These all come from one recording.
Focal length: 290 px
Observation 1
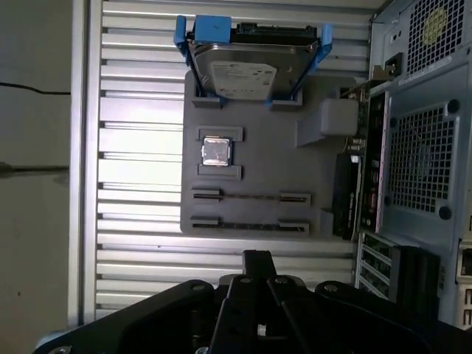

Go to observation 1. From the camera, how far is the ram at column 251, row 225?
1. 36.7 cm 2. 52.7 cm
1.
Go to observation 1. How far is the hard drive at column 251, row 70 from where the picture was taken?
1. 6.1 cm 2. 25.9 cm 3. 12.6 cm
2.
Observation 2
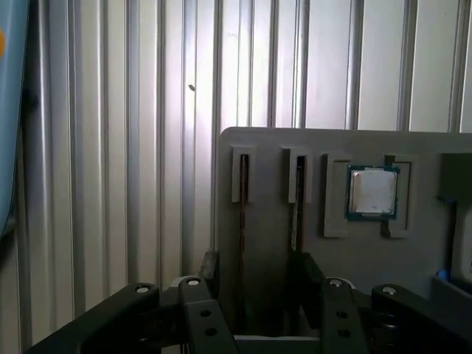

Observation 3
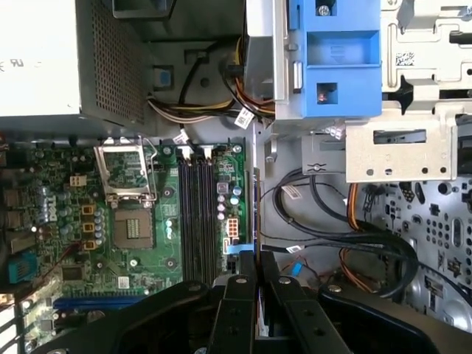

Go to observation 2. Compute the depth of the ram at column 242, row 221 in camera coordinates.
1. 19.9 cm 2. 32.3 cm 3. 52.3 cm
1.
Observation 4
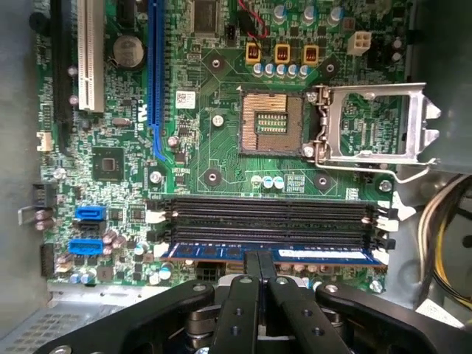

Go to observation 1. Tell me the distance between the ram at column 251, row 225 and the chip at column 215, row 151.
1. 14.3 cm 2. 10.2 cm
2.
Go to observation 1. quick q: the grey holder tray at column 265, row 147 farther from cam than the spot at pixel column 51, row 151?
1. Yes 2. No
2.
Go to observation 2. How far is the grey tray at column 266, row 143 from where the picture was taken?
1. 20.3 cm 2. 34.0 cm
1.
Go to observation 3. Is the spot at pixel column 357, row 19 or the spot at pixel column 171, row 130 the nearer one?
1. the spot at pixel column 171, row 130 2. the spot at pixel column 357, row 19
2.
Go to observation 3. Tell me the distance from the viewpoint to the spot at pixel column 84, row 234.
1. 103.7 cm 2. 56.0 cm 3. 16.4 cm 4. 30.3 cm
4.
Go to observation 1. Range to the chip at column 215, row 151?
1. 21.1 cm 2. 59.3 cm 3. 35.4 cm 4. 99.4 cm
3.
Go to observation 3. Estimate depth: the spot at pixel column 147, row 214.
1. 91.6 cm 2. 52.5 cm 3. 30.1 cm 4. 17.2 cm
3.
